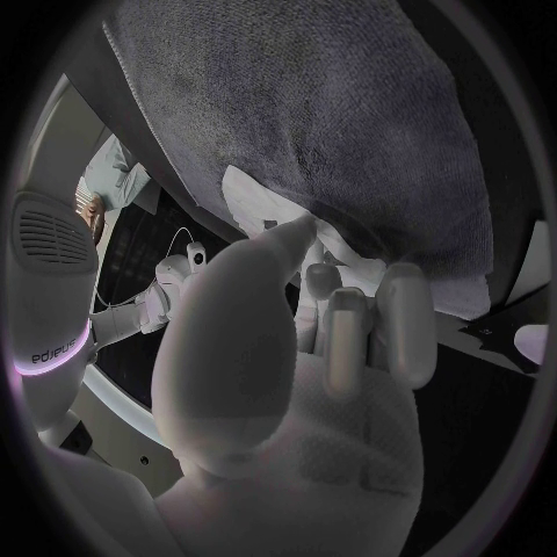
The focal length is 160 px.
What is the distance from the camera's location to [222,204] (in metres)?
0.206

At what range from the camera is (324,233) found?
0.414 feet

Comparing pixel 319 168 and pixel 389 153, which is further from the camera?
pixel 319 168

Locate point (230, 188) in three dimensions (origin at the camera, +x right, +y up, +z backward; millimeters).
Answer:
(-48, 71, -136)

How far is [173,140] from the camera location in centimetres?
10.2

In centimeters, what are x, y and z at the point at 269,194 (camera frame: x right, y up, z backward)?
(-0.8, 5.4, -11.5)

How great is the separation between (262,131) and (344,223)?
6.7 centimetres

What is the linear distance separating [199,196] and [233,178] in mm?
158

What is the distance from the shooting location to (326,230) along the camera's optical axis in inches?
4.70

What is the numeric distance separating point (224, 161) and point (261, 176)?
0.112 feet

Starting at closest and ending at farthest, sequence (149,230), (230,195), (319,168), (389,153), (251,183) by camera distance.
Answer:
1. (389,153)
2. (319,168)
3. (251,183)
4. (230,195)
5. (149,230)

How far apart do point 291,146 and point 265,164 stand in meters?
0.027

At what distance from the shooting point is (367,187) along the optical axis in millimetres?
60

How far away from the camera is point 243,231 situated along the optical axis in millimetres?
283

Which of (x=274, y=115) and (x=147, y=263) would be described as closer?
(x=274, y=115)

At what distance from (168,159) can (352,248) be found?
0.710 feet

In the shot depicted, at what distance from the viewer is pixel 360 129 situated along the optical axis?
0.040 meters

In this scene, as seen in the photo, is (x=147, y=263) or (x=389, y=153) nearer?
(x=389, y=153)

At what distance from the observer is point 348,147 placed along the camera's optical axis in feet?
0.164

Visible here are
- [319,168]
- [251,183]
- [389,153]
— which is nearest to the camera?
[389,153]

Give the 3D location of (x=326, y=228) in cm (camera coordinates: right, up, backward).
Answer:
(3.7, 3.3, -11.7)

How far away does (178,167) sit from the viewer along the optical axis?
15.5 centimetres
